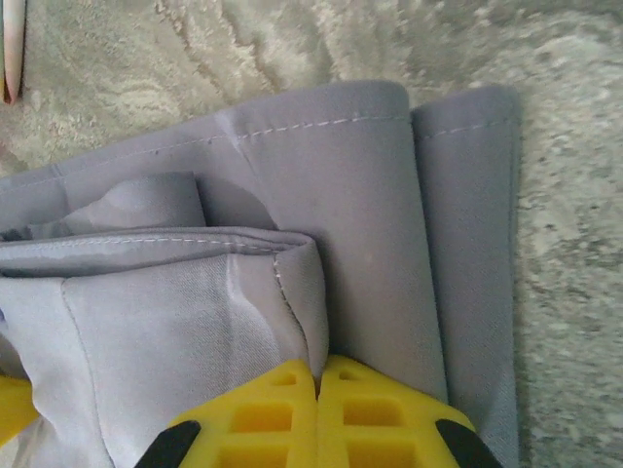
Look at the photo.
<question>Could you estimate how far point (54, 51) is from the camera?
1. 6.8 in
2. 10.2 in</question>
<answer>1</answer>
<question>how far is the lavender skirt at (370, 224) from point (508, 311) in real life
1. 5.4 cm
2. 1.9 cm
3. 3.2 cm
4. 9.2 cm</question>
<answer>3</answer>
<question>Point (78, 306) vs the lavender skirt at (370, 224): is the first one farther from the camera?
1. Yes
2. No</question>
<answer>1</answer>
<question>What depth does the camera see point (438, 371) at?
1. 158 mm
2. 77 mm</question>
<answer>2</answer>
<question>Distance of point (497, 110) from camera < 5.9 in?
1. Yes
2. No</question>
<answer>1</answer>
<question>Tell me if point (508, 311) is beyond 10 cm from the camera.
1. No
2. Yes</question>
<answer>1</answer>
